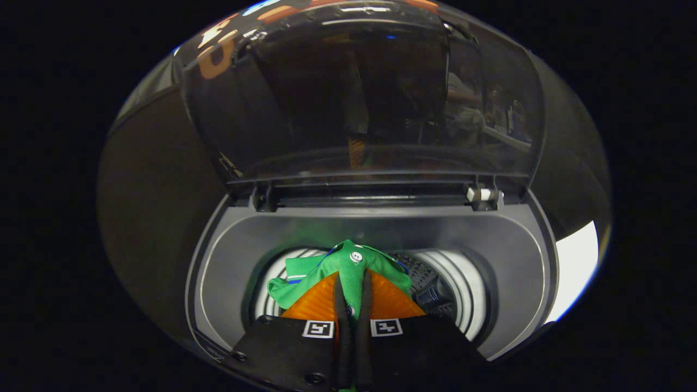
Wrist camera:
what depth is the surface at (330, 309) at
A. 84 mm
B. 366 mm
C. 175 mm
A. 84 mm
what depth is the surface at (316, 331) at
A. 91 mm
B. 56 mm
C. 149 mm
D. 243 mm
B. 56 mm
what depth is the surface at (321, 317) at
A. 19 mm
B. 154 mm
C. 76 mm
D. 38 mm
C. 76 mm
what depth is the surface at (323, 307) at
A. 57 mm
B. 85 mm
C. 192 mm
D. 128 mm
B. 85 mm
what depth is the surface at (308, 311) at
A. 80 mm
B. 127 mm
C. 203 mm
A. 80 mm
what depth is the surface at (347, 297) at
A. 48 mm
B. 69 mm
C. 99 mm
C. 99 mm
